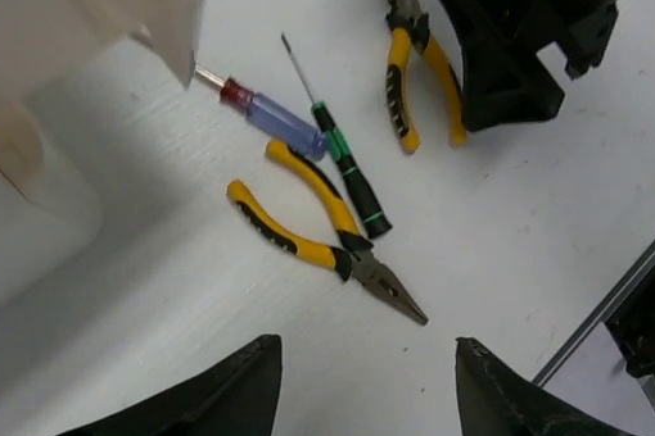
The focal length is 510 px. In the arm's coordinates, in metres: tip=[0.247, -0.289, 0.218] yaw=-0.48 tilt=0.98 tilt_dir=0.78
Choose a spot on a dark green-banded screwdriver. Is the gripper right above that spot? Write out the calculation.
Dark green-banded screwdriver: at (375, 222)
Going straight down, the gripper lands at: (252, 324)
Offset right in the image ≈ 0.080 m
Offset up in the image ≈ 0.070 m
Image right, in the arm's axes = (cos(yaw), sin(yaw)) = (cos(-0.48), sin(-0.48)) = (0.887, -0.462)
Image up, in the arm's axes = (-sin(yaw), cos(yaw)) = (0.462, 0.887)
Move = offset right · image right + offset up · image up = 0.080 · (0.887, -0.462) + 0.070 · (0.462, 0.887) = (0.103, 0.025) m
Target = tip + move = (0.247, -0.289) + (0.103, 0.025) = (0.350, -0.264) m
Distance to move = √(0.103² + 0.025²) = 0.106 m
Lined up (within 0.02 m)? 0.106 ≥ 0.02, so no
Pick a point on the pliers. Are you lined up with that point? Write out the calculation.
Pliers: at (349, 260)
Going straight down, the gripper lands at: (252, 324)
Offset right in the image ≈ 0.063 m
Offset up in the image ≈ 0.043 m
Image right, in the arm's axes = (cos(yaw), sin(yaw)) = (cos(-0.48), sin(-0.48)) = (0.887, -0.462)
Image up, in the arm's axes = (-sin(yaw), cos(yaw)) = (0.462, 0.887)
Move = offset right · image right + offset up · image up = 0.063 · (0.887, -0.462) + 0.043 · (0.462, 0.887) = (0.076, 0.009) m
Target = tip + move = (0.247, -0.289) + (0.076, 0.009) = (0.323, -0.280) m
Distance to move = √(0.076² + 0.009²) = 0.077 m
Lined up (within 0.02 m)? 0.077 ≥ 0.02, so no
